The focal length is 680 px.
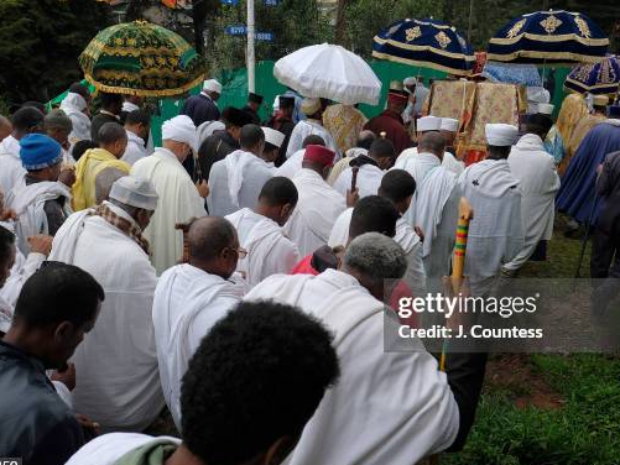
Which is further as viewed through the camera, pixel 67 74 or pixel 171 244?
pixel 67 74

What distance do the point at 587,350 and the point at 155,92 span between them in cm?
559

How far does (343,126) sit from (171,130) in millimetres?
3524

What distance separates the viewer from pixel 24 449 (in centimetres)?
211

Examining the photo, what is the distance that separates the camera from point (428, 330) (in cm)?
373

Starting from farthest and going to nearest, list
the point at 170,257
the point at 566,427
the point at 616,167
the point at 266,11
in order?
the point at 266,11 > the point at 616,167 > the point at 170,257 > the point at 566,427

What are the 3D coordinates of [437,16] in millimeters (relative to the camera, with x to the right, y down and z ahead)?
(4537, -7686, 24294)

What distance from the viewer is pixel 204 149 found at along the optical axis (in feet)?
26.9

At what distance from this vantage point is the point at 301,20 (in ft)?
57.3

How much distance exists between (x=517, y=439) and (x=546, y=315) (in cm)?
320

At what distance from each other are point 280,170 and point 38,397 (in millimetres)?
4628

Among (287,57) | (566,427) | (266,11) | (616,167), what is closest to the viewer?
(566,427)

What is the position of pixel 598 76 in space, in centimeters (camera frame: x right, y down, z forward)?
(586, -318, 1385)

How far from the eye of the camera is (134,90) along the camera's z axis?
311 inches

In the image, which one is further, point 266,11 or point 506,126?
point 266,11

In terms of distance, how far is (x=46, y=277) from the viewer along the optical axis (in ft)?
8.24

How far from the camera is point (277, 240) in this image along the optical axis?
15.1 ft

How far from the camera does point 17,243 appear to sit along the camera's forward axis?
14.9 ft

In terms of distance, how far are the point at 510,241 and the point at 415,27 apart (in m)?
4.70

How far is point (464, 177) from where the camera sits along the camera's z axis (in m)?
6.28

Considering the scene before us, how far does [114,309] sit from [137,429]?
747 mm

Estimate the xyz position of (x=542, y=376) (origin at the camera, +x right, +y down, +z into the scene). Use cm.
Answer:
(204, 127, 600)
